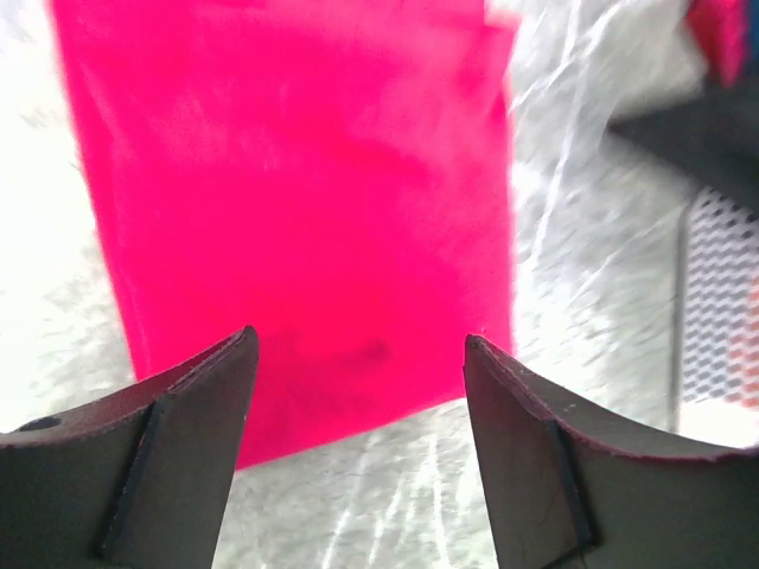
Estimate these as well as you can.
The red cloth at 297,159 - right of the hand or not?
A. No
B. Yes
A
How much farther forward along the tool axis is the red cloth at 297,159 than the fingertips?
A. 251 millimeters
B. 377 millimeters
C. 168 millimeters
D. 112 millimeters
D
